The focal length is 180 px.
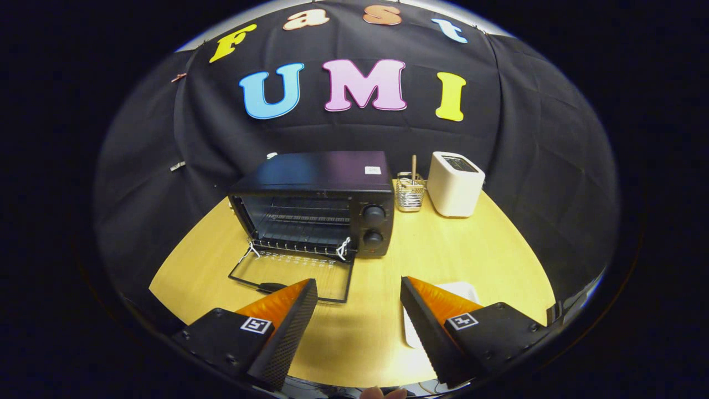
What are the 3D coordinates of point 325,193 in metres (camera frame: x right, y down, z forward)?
(-0.056, -0.026, 0.292)

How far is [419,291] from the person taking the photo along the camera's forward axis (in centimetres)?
11.2

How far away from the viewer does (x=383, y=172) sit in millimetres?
352

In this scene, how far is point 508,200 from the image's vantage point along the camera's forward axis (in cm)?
79.7

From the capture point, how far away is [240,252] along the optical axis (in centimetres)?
40.2

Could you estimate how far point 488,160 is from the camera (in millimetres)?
826

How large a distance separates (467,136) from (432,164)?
42.7 cm

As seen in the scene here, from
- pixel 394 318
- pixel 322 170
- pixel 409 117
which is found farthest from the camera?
pixel 409 117

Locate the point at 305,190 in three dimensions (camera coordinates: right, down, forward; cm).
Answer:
(-9.0, -3.2, 29.4)

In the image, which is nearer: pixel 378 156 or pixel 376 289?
pixel 376 289

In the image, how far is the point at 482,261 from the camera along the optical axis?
1.099 ft

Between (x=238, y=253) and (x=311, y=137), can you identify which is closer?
(x=238, y=253)

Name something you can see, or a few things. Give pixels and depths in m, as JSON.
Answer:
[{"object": "table", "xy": [476, 249], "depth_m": 0.369}]

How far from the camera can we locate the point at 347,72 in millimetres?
568

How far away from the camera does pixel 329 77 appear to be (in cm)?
58.0

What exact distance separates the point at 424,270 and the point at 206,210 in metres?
1.212

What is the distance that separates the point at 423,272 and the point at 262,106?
96.3 centimetres

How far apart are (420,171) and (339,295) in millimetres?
778
